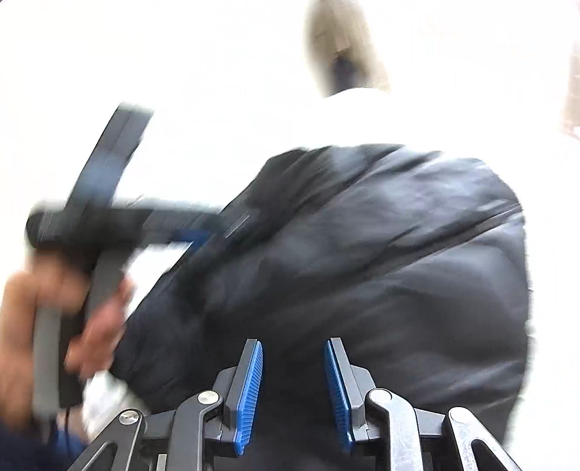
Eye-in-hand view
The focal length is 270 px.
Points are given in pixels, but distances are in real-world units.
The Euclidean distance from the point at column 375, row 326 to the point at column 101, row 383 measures 25 cm.
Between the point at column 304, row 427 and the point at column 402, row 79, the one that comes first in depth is the point at column 304, row 427.
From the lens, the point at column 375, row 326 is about 12 cm away.
